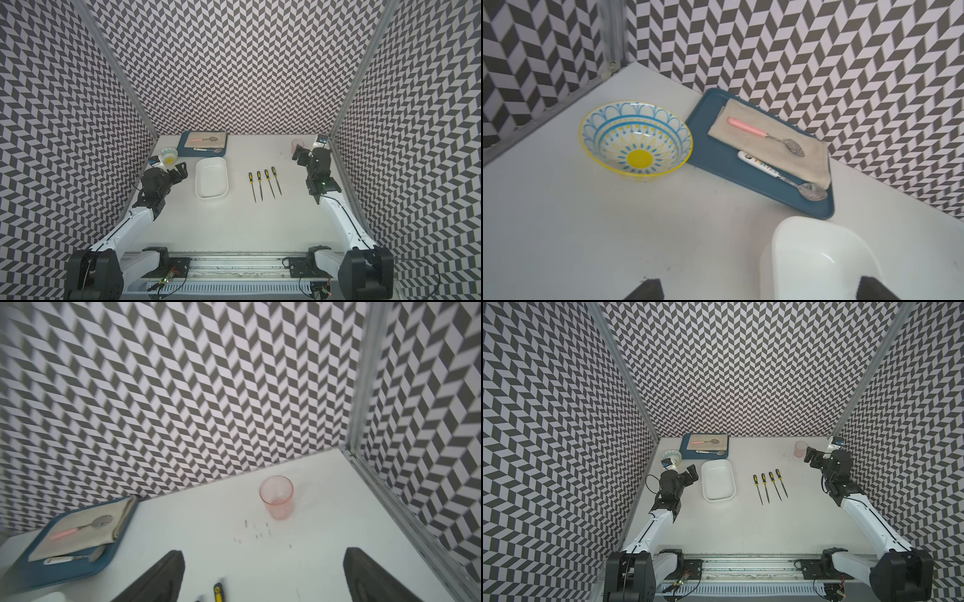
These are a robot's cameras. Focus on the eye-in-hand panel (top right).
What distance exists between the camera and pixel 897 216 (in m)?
0.454

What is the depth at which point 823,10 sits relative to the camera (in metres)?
0.354

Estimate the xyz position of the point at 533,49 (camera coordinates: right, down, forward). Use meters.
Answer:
(-0.262, -0.130, 0.326)

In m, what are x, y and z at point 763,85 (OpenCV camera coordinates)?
(0.091, -0.130, 0.451)

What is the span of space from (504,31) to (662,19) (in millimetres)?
230

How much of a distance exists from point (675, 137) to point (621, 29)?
27.5cm

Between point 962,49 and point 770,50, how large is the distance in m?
0.333

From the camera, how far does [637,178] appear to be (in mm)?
302

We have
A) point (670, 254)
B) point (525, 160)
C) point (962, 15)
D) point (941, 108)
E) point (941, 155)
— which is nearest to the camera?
point (670, 254)

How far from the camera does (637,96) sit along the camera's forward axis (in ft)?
1.364

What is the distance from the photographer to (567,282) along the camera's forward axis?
0.212 metres

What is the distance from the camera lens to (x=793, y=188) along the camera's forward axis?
0.385m

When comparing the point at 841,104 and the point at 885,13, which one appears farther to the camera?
the point at 841,104

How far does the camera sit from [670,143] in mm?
325

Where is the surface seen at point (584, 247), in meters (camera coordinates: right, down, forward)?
(-0.149, 0.100, 0.234)

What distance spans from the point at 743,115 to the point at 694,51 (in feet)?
0.525

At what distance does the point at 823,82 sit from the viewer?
1.371 feet

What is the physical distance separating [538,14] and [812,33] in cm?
42.1

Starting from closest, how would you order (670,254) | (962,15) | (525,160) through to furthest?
1. (670,254)
2. (525,160)
3. (962,15)

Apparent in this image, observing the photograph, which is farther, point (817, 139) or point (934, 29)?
point (817, 139)

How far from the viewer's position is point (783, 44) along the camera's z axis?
399 millimetres

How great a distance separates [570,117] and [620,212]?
0.556 ft
